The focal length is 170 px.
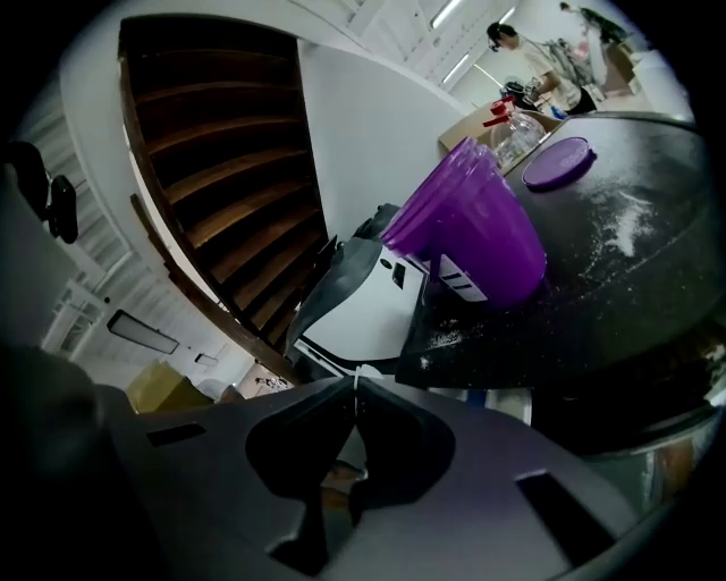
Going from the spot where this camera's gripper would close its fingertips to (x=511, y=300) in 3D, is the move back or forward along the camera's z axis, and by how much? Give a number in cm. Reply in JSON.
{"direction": "forward", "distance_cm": 5.0}

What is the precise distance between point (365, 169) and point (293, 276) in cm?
117.3

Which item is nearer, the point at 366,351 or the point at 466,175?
the point at 466,175

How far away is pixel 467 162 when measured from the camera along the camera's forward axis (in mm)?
99

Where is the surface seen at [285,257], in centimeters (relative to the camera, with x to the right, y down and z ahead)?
(-65.1, -33.6, 142.6)

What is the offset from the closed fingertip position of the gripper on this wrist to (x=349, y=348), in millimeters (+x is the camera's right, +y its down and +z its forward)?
(-22, 123, 436)

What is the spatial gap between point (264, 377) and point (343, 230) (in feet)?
15.642

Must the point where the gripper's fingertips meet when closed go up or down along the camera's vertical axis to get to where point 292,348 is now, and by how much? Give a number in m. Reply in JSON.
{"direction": "down", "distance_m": 0.168}

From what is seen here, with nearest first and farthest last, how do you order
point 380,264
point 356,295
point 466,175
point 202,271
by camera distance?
point 466,175 < point 356,295 < point 380,264 < point 202,271

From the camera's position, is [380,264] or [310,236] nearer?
[380,264]

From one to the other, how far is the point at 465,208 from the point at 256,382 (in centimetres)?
571.1

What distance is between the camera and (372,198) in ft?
4.537

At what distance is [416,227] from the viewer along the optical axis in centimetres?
13.7

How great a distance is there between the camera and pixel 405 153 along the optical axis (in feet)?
3.411

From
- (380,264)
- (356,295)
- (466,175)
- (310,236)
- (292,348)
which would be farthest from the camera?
(310,236)

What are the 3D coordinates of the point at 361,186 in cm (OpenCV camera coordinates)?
(2.0, -93.8, 133.6)

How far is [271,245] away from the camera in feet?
4.042

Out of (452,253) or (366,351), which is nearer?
(452,253)

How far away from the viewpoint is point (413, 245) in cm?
15.3

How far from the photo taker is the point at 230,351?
12.442 feet

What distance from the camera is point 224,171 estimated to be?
0.706 meters

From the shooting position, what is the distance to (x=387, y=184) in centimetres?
125.4

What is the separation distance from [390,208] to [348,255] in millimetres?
775

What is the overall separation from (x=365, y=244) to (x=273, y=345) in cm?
138.1

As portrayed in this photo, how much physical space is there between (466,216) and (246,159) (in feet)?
4.423

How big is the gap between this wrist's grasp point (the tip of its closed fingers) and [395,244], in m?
0.128

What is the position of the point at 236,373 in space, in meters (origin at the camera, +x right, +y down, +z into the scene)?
(-3.403, 2.196, 3.916)
